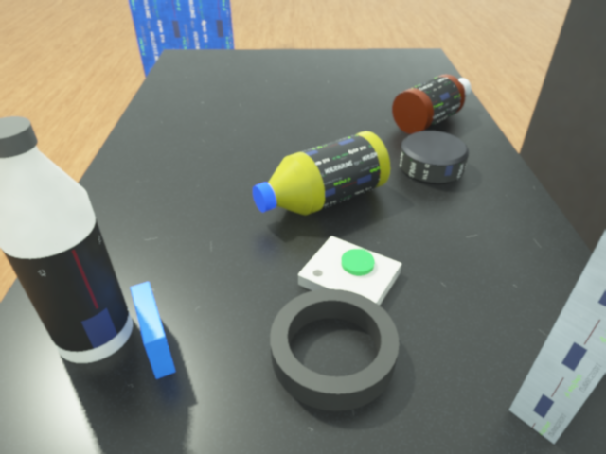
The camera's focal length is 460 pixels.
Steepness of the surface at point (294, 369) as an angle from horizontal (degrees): 0°
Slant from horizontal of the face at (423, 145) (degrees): 0°
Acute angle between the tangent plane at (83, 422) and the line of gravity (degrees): 90°
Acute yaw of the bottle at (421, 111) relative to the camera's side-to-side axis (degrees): 42°
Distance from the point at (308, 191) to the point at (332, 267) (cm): 9 cm
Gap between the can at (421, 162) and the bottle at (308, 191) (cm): 5 cm
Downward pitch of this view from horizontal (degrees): 39°
